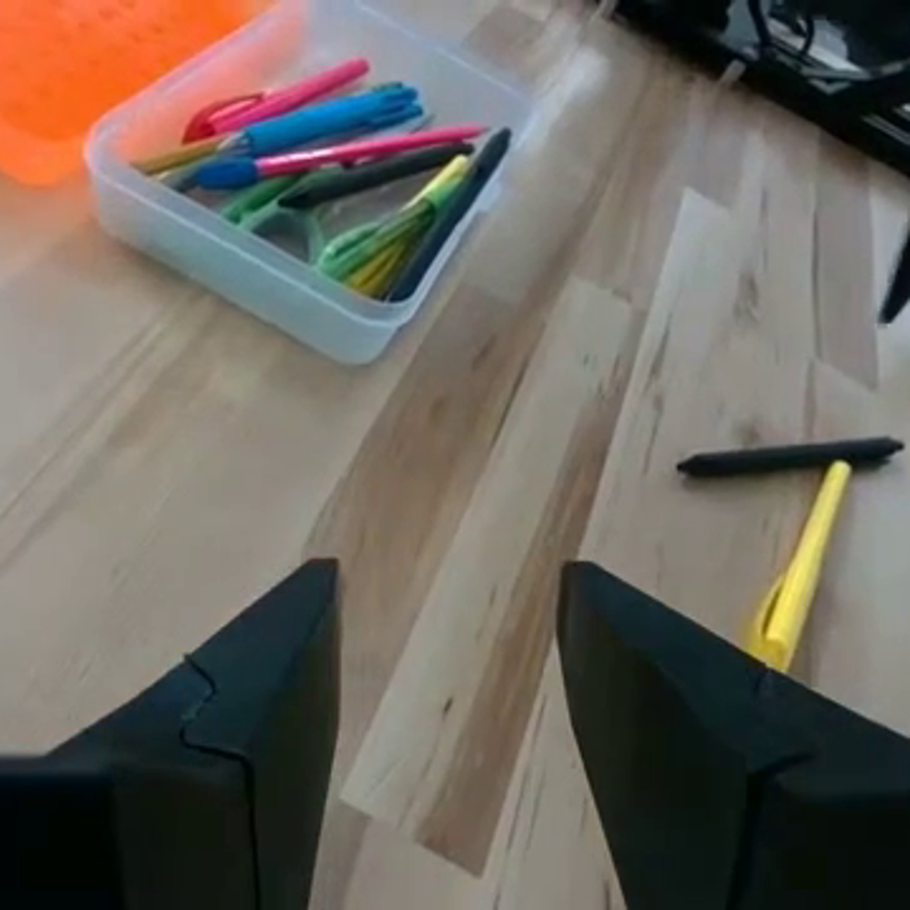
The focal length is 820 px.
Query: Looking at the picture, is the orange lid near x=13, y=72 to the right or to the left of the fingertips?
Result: left
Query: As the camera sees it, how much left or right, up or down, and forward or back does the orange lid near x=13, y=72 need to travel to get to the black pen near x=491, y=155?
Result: right 0.201 meters, down 0.017 meters and forward 0.048 meters
